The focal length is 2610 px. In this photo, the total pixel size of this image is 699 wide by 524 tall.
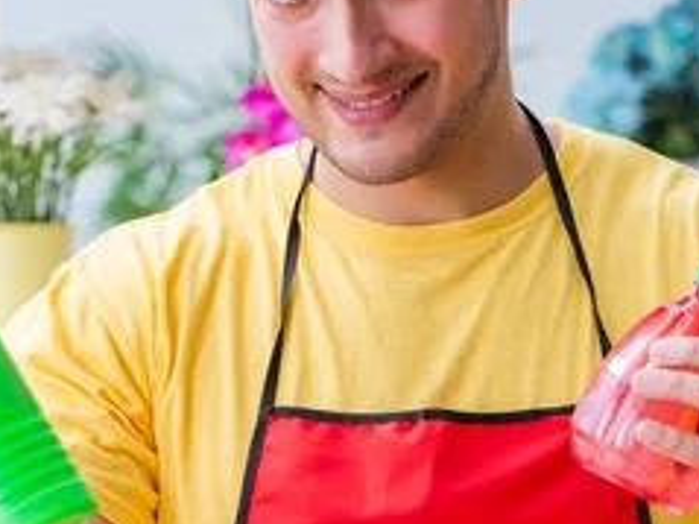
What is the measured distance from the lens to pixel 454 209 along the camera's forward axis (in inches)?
74.4

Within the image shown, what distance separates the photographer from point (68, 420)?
180cm

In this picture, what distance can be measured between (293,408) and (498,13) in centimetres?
31

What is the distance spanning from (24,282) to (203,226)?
844 millimetres

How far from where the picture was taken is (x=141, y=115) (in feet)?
9.21

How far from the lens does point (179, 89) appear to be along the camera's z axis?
509cm

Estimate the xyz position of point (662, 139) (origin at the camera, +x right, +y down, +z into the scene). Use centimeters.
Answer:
(37, -15, 308)

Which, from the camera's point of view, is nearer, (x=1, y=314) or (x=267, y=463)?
(x=267, y=463)

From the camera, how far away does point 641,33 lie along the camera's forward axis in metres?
3.09

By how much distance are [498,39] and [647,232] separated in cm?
18

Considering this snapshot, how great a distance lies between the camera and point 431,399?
72.4 inches

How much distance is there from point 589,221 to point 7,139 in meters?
1.02

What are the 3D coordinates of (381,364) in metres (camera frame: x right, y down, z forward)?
(0.02, 0.07, 1.85)

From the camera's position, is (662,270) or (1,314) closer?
(662,270)

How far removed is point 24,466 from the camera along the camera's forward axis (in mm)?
1298

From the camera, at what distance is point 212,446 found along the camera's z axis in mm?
1842

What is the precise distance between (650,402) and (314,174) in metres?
0.49

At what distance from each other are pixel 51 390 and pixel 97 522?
3.9 inches

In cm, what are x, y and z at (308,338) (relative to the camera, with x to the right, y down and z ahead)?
(-3, 5, 187)

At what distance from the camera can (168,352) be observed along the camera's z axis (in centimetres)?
186

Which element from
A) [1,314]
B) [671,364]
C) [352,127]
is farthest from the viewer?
[1,314]

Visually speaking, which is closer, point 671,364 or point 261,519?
point 671,364

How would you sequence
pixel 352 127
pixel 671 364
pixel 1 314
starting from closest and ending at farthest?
1. pixel 671 364
2. pixel 352 127
3. pixel 1 314
